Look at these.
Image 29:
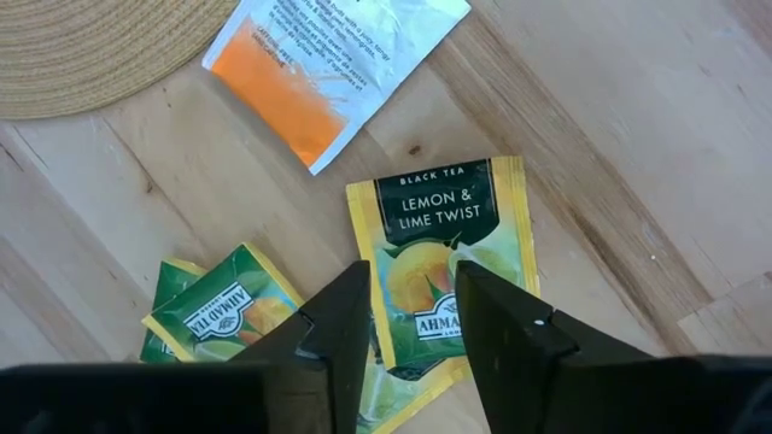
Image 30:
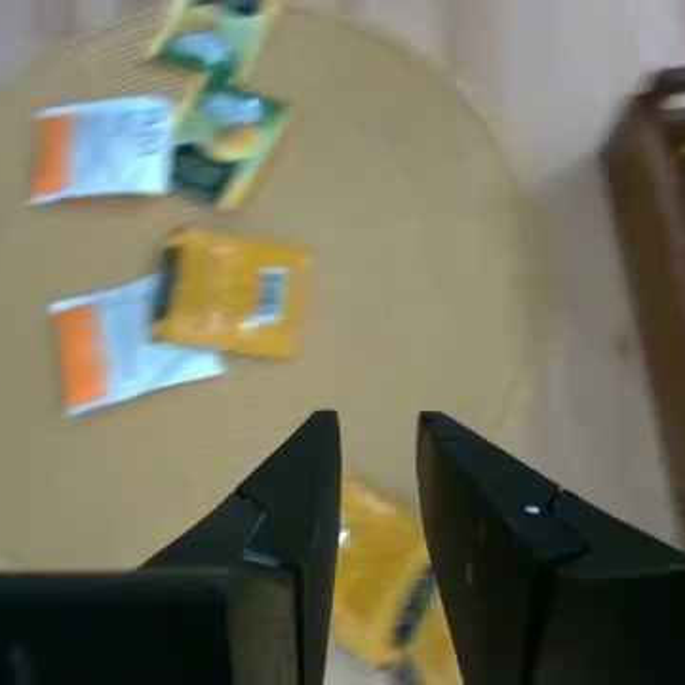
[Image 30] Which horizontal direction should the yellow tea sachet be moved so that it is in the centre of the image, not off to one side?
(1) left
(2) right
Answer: 2
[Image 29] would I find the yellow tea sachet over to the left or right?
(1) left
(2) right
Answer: 1
